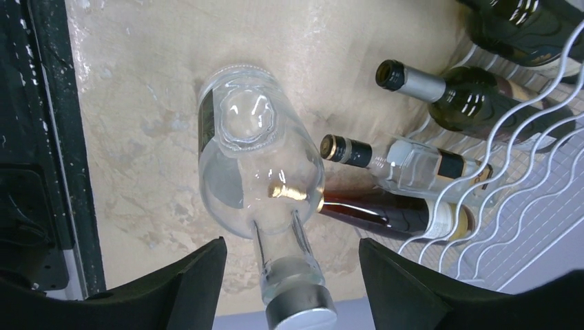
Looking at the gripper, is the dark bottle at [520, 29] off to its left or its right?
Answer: right
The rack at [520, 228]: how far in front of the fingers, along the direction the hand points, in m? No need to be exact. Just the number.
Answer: 0.16
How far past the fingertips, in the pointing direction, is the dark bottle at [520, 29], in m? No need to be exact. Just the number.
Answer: 0.20
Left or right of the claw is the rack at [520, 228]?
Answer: right
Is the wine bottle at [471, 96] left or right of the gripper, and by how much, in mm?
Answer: right 190
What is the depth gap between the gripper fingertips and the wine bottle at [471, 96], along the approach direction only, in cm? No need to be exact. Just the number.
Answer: 20
